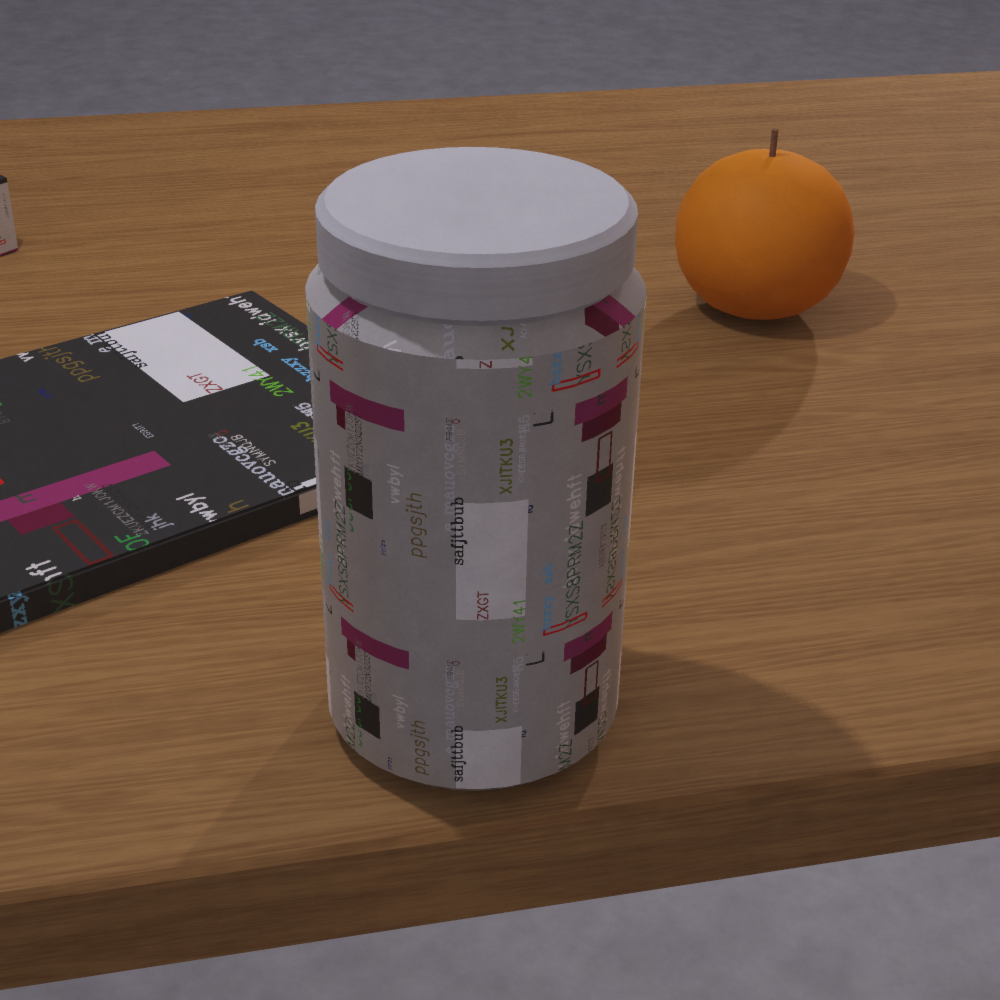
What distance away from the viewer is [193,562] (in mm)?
446

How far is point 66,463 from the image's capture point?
1.554 feet

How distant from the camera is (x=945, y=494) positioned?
0.486 meters

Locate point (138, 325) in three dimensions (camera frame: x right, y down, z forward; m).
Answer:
(-0.132, -0.064, 0.560)

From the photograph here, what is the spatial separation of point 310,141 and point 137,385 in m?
0.293

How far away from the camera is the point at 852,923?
148.4 cm

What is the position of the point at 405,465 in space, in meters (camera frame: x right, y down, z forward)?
(-0.019, -0.007, 0.314)

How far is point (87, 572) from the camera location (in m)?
0.425

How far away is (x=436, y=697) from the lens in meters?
0.344

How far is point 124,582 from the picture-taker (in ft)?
1.426

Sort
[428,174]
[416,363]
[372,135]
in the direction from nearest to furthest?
[416,363]
[428,174]
[372,135]

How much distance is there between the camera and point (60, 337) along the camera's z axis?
0.574 m

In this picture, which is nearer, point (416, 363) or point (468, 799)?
point (416, 363)

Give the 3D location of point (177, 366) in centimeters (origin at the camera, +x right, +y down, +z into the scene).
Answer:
(-11.2, -4.6, 53.2)

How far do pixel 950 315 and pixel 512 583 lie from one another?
339mm

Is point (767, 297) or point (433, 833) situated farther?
point (767, 297)

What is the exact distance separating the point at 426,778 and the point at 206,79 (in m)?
3.764

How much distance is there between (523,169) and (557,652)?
10.7cm

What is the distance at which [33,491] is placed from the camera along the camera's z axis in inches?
18.07

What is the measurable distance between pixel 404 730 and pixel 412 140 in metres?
0.487

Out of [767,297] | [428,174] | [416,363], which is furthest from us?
[767,297]

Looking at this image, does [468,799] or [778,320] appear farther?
[778,320]
